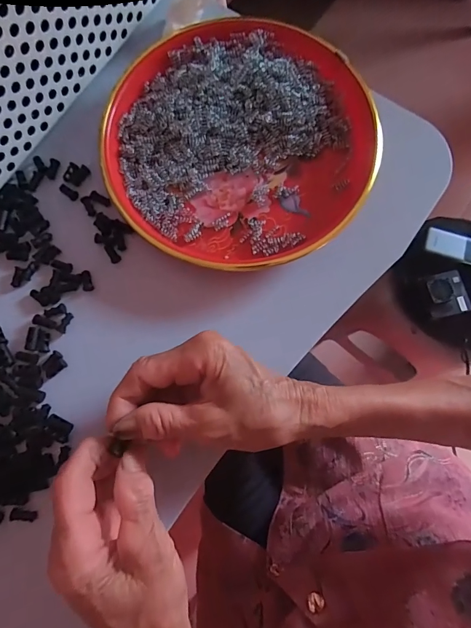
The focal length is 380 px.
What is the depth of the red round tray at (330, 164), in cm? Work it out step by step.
Endpoints: (99, 144), (383, 144)
Real size ≈ 23.5 cm
Size in pixels = 383 − 99 = 284 px
Depth = focal length × real size / size in pixels = 380 × 23.5 / 284 = 31.4 cm
